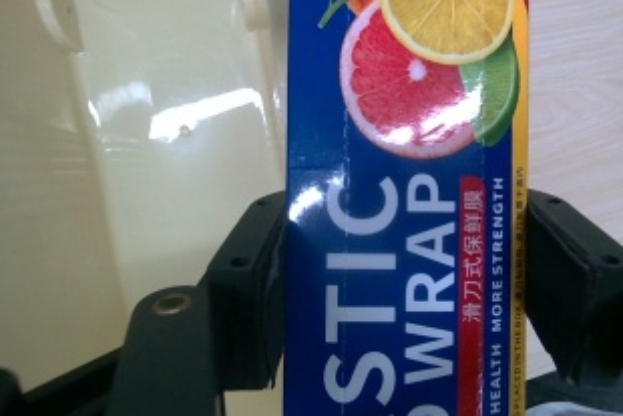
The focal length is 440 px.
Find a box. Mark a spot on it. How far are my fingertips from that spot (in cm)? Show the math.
Where the fingertips would meet: pixel (399, 224), depth ~ 11.4 cm
Box: pixel (404, 256), depth ~ 8.9 cm
Forward = object depth - fingertip depth = 8.9 - 11.4 = -2.5 cm
Right of the fingertips ~ -0.1 cm
Down from the fingertips ~ 0.5 cm
Distance = sqrt(forward**2 + right**2 + down**2) = sqrt((-2.5)**2 + (-0.1)**2 + 0.5**2) = 2.6 cm
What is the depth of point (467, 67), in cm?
9.0
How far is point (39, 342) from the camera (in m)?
0.229
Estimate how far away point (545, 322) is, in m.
0.086
